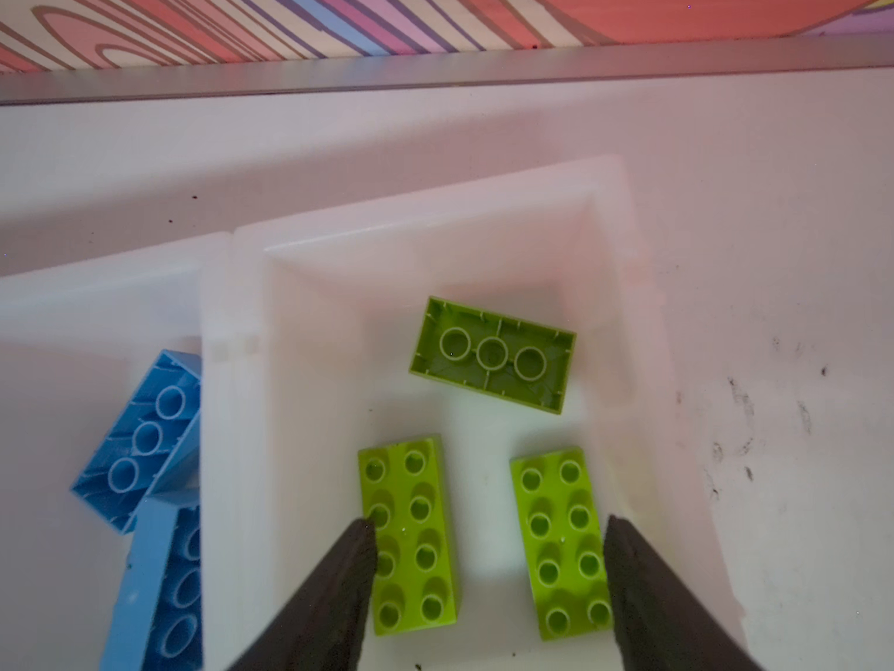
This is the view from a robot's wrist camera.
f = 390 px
* **the studs-up green lego at column 559, row 520 left/right of gripper:** right
* **gripper approach offset of the studs-up green lego at column 559, row 520 (centimetres):** 4.6
